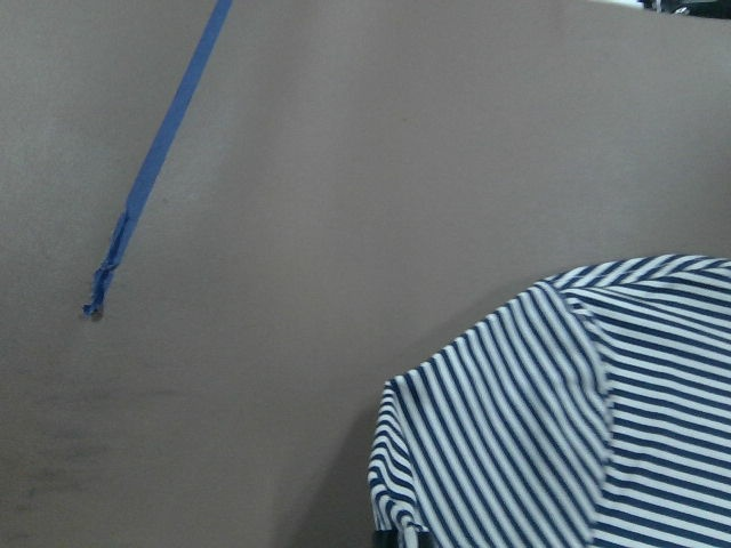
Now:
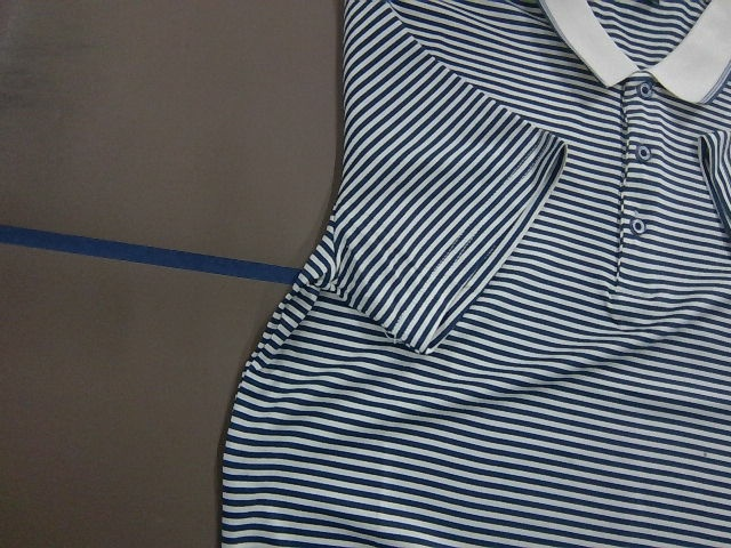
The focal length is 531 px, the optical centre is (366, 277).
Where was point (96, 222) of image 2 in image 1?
out of view
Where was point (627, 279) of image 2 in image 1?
out of view
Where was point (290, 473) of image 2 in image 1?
out of view
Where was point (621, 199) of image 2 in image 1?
out of view
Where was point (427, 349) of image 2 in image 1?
out of view
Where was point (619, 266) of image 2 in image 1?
out of view
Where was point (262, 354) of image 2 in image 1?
out of view
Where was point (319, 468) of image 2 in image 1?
out of view
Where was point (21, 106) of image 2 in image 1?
[68, 490]
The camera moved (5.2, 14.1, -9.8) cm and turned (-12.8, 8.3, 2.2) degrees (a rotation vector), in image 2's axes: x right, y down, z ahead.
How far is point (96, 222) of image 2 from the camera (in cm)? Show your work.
In image 1: out of view, so can't triangulate
Depth by eye ≈ 29.8 cm
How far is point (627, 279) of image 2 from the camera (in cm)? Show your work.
In image 1: out of view, so can't triangulate
Depth by eye ≈ 33.6 cm
